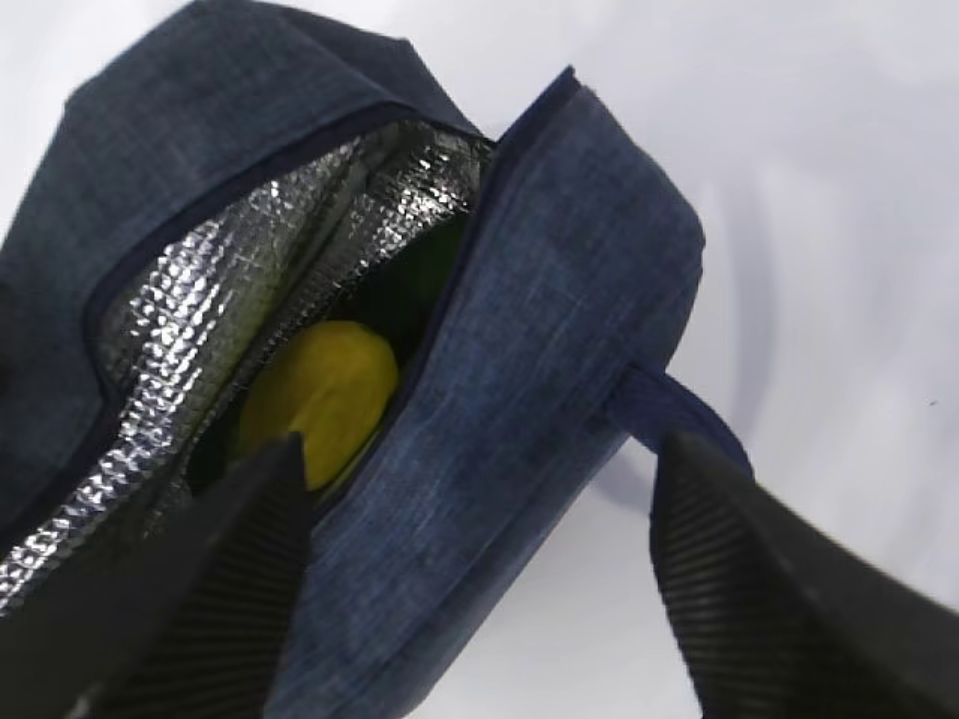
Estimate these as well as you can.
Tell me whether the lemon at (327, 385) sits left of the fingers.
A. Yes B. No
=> A
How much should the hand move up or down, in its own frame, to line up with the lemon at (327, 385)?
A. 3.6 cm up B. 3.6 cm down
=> B
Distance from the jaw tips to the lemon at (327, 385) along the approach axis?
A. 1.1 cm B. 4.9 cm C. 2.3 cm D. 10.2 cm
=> D
